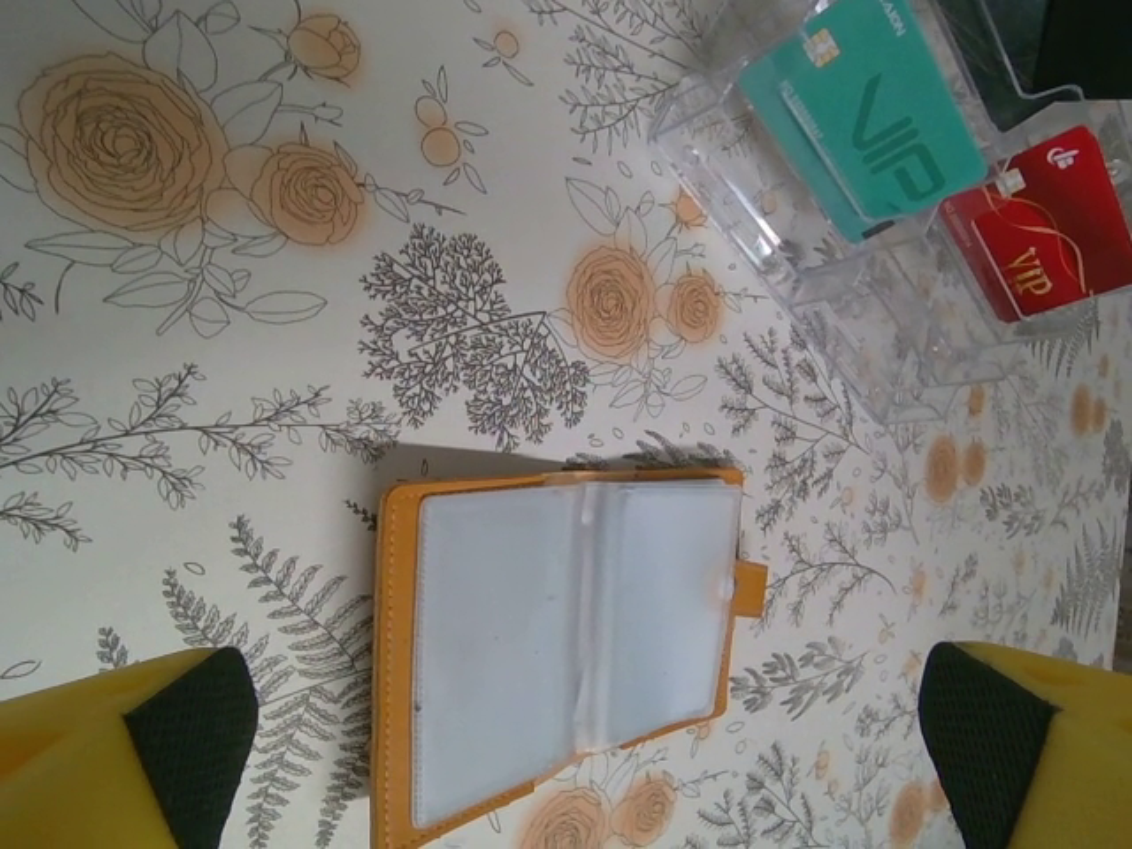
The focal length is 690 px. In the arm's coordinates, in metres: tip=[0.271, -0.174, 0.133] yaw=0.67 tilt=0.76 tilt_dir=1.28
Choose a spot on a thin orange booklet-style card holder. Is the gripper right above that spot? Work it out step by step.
Thin orange booklet-style card holder: pixel (549, 635)
Going straight down, the gripper lands at: (317, 539)
Error right in the image ≈ 0.070 m
Error up in the image ≈ -0.041 m
Image right, in the arm's axes = (cos(yaw), sin(yaw)) = (cos(0.67), sin(0.67)) = (0.784, 0.621)
Image up, in the arm's axes = (-sin(yaw), cos(yaw)) = (-0.621, 0.784)
Move = error right × image right + error up × image up = 0.070 × (0.784, 0.621) + (-0.041) × (-0.621, 0.784) = (0.080, 0.011) m
New position = tip + move = (0.271, -0.174) + (0.080, 0.011) = (0.351, -0.163) m
Length of the move = √(0.080² + 0.011²) = 0.081 m
Lined up (within 0.02 m)? 0.081 ≥ 0.02, so no
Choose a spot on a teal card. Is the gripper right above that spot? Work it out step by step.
Teal card: pixel (858, 107)
Going straight down, the gripper lands at: (317, 539)
Error right in the image ≈ 0.173 m
Error up in the image ≈ 0.137 m
Image right, in the arm's axes = (cos(yaw), sin(yaw)) = (cos(0.67), sin(0.67)) = (0.784, 0.621)
Image up, in the arm's axes = (-sin(yaw), cos(yaw)) = (-0.621, 0.784)
Move = error right × image right + error up × image up = 0.173 × (0.784, 0.621) + 0.137 × (-0.621, 0.784) = (0.051, 0.215) m
New position = tip + move = (0.271, -0.174) + (0.051, 0.215) = (0.322, 0.041) m
Length of the move = √(0.051² + 0.215²) = 0.221 m
Lined up (within 0.02 m)? 0.221 ≥ 0.02, so no
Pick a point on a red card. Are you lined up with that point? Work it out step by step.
Red card: pixel (1047, 246)
Going straight down, the gripper lands at: (317, 539)
Error right in the image ≈ 0.279 m
Error up in the image ≈ 0.096 m
Image right, in the arm's axes = (cos(yaw), sin(yaw)) = (cos(0.67), sin(0.67)) = (0.784, 0.621)
Image up, in the arm's axes = (-sin(yaw), cos(yaw)) = (-0.621, 0.784)
Move = error right × image right + error up × image up = 0.279 × (0.784, 0.621) + 0.096 × (-0.621, 0.784) = (0.159, 0.249) m
New position = tip + move = (0.271, -0.174) + (0.159, 0.249) = (0.430, 0.075) m
Length of the move = √(0.159² + 0.249²) = 0.295 m
Lined up (within 0.02 m)? 0.295 ≥ 0.02, so no
